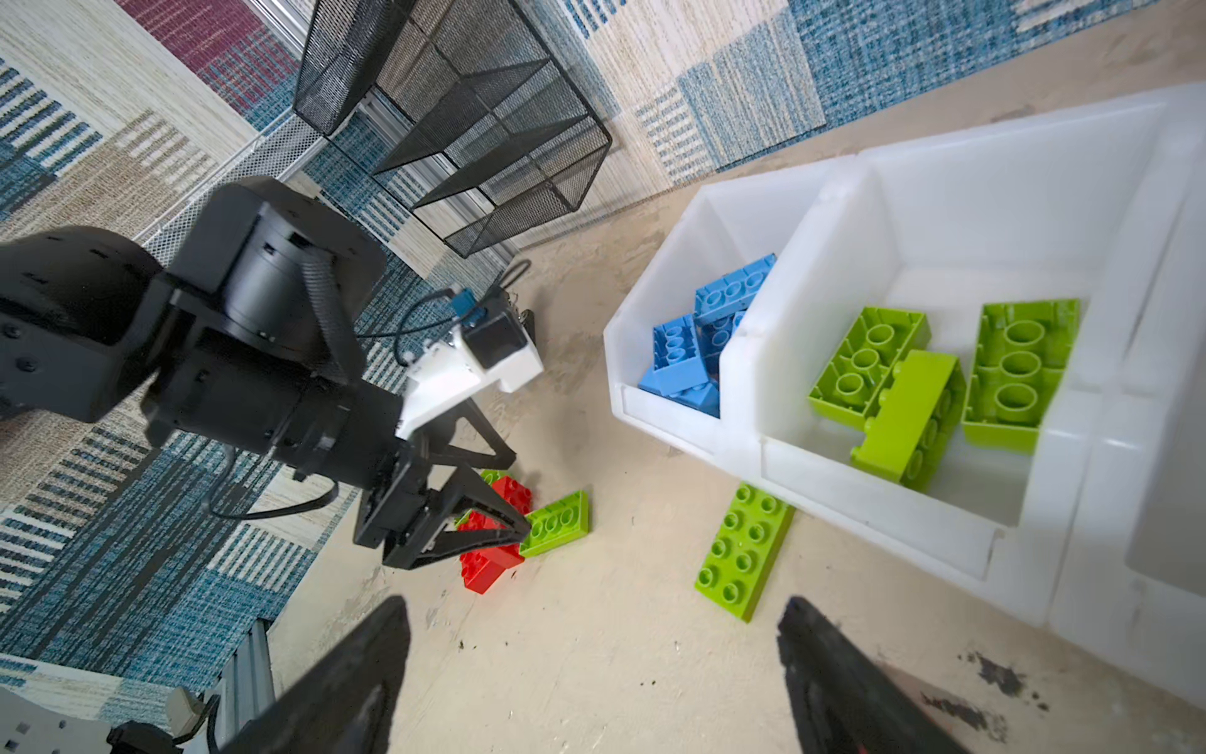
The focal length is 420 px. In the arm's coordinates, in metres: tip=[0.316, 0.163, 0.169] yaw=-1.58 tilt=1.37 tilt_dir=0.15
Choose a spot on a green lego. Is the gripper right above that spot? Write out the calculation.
Green lego: at (738, 561)
Spot straight below the gripper: (822, 735)
Gap right in the picture ≈ -0.013 m
Gap up in the picture ≈ 0.069 m
Picture right, in the arm's axes = (cos(yaw), sin(yaw)) = (cos(-1.58), sin(-1.58)) = (-0.009, -1.000)
Picture up, in the arm's axes = (-sin(yaw), cos(yaw)) = (1.000, -0.009)
Move = gap right · picture right + gap up · picture up = -0.013 · (-0.009, -1.000) + 0.069 · (1.000, -0.009) = (0.069, 0.012) m
Goal = tip + move = (0.316, 0.163) + (0.069, 0.012) = (0.385, 0.175) m
Distance to move = √(0.069² + 0.012²) = 0.070 m
Lined up (within 0.02 m)? 0.070 ≥ 0.02, so no
